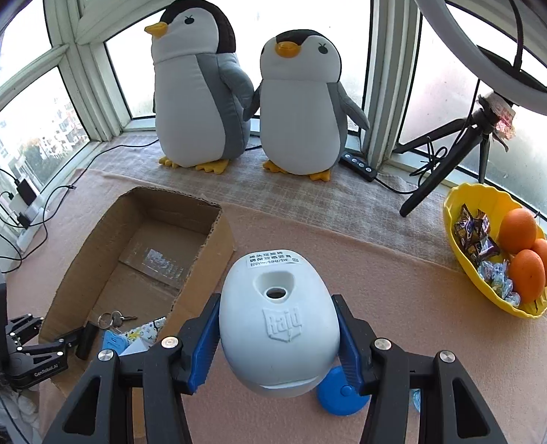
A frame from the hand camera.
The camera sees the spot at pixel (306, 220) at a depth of 29.0 cm.
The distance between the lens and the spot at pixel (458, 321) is 18.0 cm.
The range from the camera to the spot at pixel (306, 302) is 8.4 cm.
